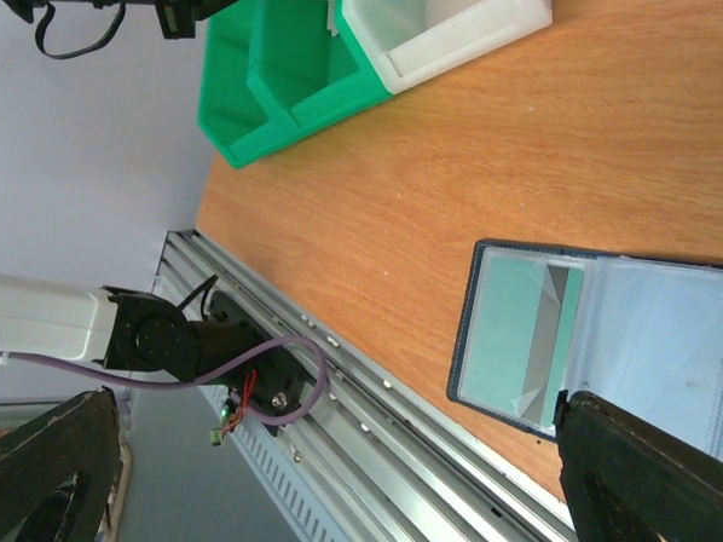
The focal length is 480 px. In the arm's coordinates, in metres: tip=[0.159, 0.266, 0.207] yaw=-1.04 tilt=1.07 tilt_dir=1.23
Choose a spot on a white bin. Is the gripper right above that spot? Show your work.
White bin: pixel (421, 18)
Spot straight below the gripper: (653, 400)
Error right in the image ≈ -0.112 m
Error up in the image ≈ 0.279 m
Image right, in the arm's axes = (cos(yaw), sin(yaw)) = (cos(-1.04), sin(-1.04)) = (0.506, -0.862)
Image up, in the arm's axes = (-sin(yaw), cos(yaw)) = (0.862, 0.506)
Move = error right × image right + error up × image up = -0.112 × (0.506, -0.862) + 0.279 × (0.862, 0.506) = (0.184, 0.238) m
New position = tip + move = (0.159, 0.266) + (0.184, 0.238) = (0.343, 0.504) m
Length of the move = √(0.184² + 0.238²) = 0.301 m
Lined up (within 0.02 m)? 0.301 ≥ 0.02, so no
